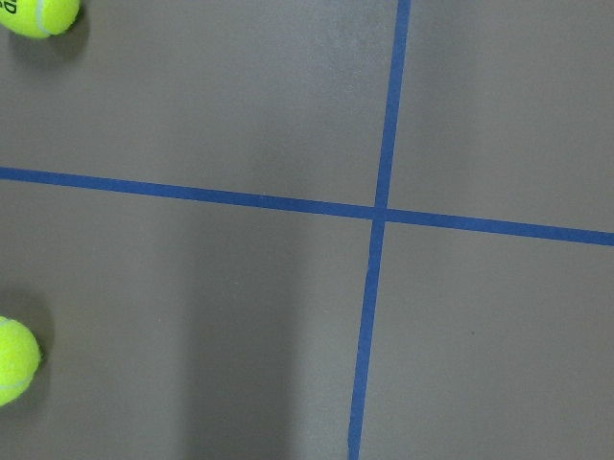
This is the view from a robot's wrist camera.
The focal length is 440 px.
> Please tell me the depth of pixel (538, 150) as seen from the camera. Answer in a sentence.
The camera is 34.8 centimeters from pixel (538, 150).
> Is pixel (381, 47) in excess of 60 centimeters from the lens? (Y/N)
N
> Compute the depth of pixel (498, 207) in camera coordinates. Answer in a sentence.
Its depth is about 35.0 centimeters.
> Quick one: depth of pixel (293, 57)? Answer in a sentence.
It's roughly 36.0 centimeters from the lens.
> Length of the straight line joining pixel (381, 47) and pixel (265, 340)? Tell me briefly.
About 25.5 centimeters.
> how far between pixel (521, 137) and pixel (538, 150)
Answer in a sentence.
The distance is about 1.7 centimeters.
